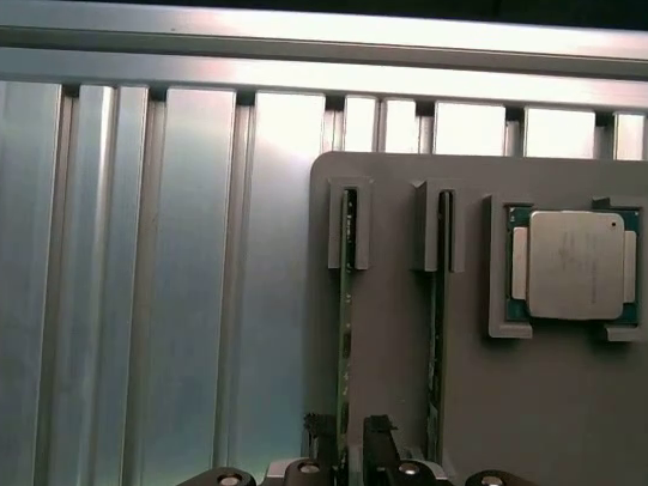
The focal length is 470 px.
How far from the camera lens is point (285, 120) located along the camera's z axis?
0.689 ft

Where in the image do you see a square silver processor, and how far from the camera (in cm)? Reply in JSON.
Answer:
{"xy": [575, 262], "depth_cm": 18.3}

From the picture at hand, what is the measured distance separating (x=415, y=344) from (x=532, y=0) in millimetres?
1148

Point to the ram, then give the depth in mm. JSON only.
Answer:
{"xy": [347, 313], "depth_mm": 186}

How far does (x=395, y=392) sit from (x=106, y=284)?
13.4cm

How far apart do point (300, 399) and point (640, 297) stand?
0.475ft

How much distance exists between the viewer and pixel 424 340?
197 mm

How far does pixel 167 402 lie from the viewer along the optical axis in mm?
205

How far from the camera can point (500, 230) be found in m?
0.189

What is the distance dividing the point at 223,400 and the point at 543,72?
206 millimetres

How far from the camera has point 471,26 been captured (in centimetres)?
21.0

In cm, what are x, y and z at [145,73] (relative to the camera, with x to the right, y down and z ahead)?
(-8.0, -7.6, 21.1)

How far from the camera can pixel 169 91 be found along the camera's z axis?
8.33 inches

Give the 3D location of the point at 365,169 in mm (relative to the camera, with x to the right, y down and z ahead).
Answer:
(18, -31, 202)

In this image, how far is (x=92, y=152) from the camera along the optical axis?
0.692 ft

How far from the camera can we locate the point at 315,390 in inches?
7.85
